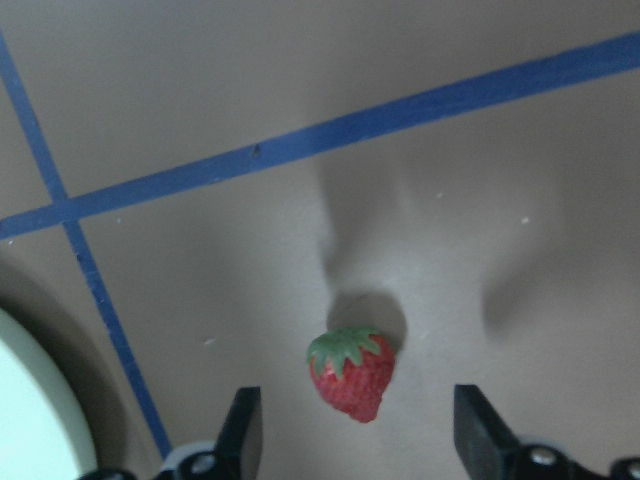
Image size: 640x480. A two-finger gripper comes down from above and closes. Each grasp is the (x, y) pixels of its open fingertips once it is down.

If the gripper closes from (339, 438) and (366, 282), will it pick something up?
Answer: Yes

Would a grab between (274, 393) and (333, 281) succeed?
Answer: No

